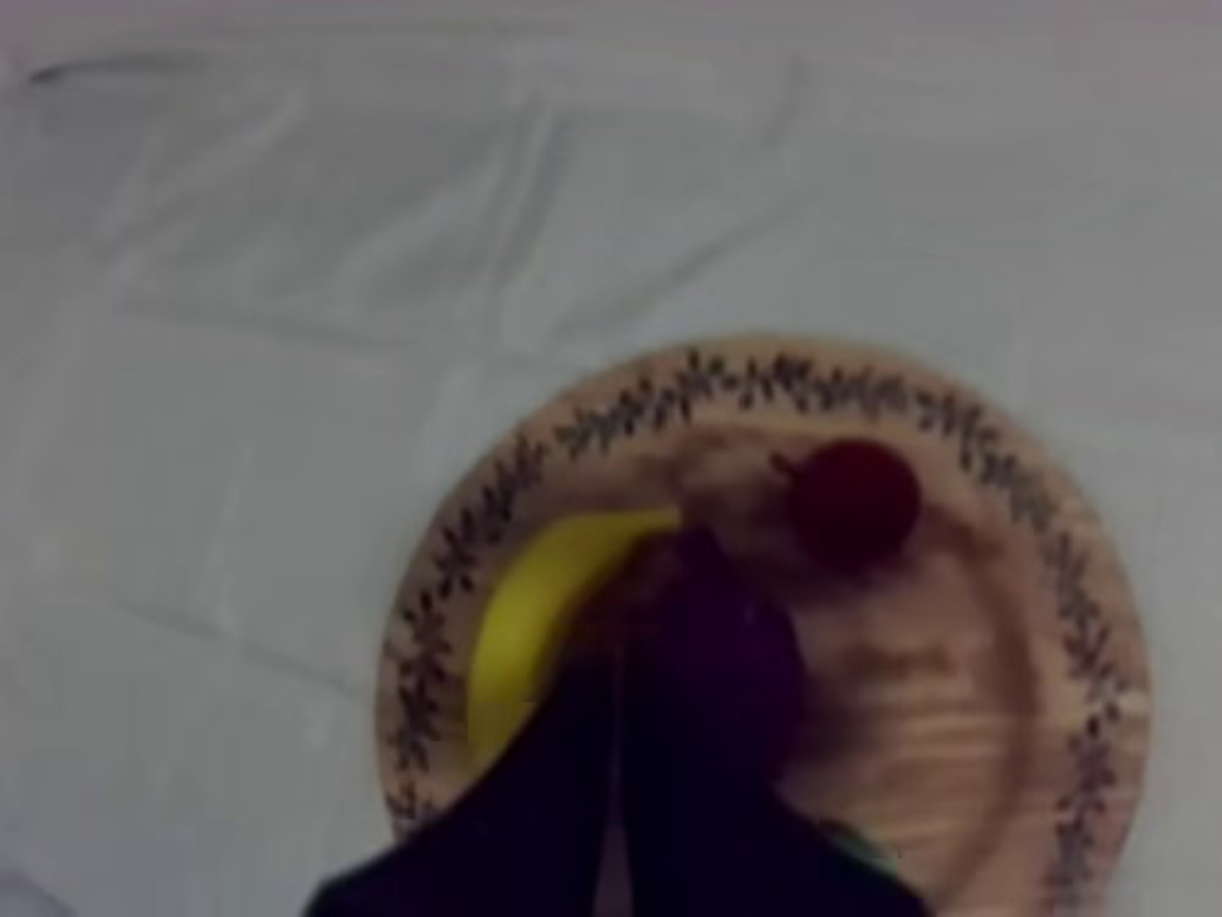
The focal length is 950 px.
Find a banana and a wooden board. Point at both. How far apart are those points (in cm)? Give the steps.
Banana: at (576, 552), depth ≈ 35.6 cm
Wooden board: at (974, 747), depth ≈ 33.4 cm
Offset in the image plane ≈ 16.8 cm
Depth offset = 35.6 - 33.4 = 2.2 cm
Distance = sqrt(offset in the image plane^2 + depth offset^2) = sqrt(16.8^2 + 2.2^2) = 16.9 cm
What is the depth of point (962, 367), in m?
0.380
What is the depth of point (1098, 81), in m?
0.408
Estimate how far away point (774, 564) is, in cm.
36.8
